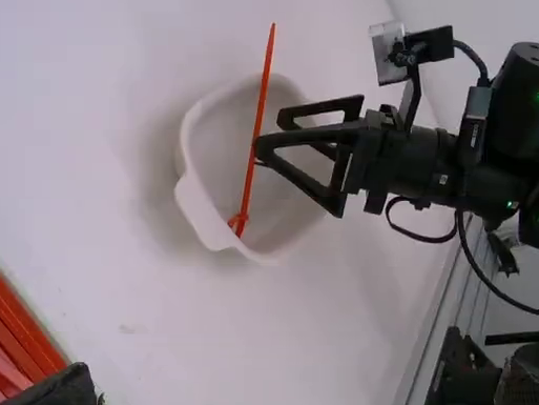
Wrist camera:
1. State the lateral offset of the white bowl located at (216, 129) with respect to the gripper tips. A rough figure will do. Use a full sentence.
The lateral shift required before the jaws line up with the white bowl located at (216, 129) is 72 millimeters to the left.
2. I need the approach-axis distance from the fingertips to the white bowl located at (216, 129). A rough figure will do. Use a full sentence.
For the fingertips to be even with the white bowl located at (216, 129), the arm must advance 308 millimeters.
